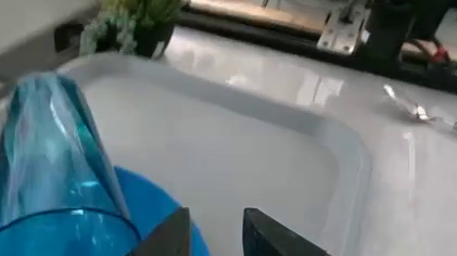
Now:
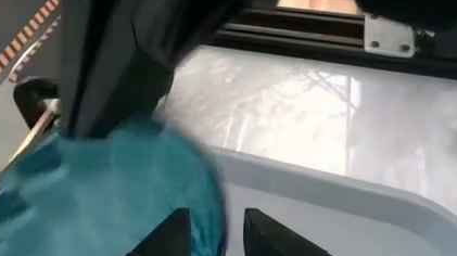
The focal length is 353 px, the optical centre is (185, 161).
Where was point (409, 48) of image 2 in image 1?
[350, 48]
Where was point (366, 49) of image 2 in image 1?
[318, 45]
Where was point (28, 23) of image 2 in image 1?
hidden
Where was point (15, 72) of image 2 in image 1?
hidden
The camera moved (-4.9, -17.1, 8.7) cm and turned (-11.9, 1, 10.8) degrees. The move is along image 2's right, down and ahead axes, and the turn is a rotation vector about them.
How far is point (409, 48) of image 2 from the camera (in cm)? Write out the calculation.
Same point in image 1: (350, 48)
Lens distortion: small
Without the rotation = (350, 48) rotated by (11.9, -1, -10.8) degrees = (326, -71)
Disparity in y = -71 − 48 = -119 px
Pixels from centre = -71 − 161 = -232 px
Depth = (focal length × move down − pixels from centre × move ahead) / disparity = (353 × (-17.1) − (-232) × 8.7) / (-119) = (-6036.3 − (-2018.4)) / (-119) = -4017.9 / (-119) = 33.8 cm
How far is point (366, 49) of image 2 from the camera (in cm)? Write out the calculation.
Same point in image 1: (318, 45)
Lens distortion: small
Without the rotation = (318, 45) rotated by (11.9, -1, -10.8) degrees = (291, -68)
Disparity in y = -68 − 49 = -117 px
Pixels from centre = -68 − 161 = -229 px
Depth = (focal length × move down − pixels from centre × move ahead) / disparity = (353 × (-17.1) − (-229) × 8.7) / (-117) = (-6036.3 − (-1992.3)) / (-117) = -4044 / (-117) = 34.6 cm
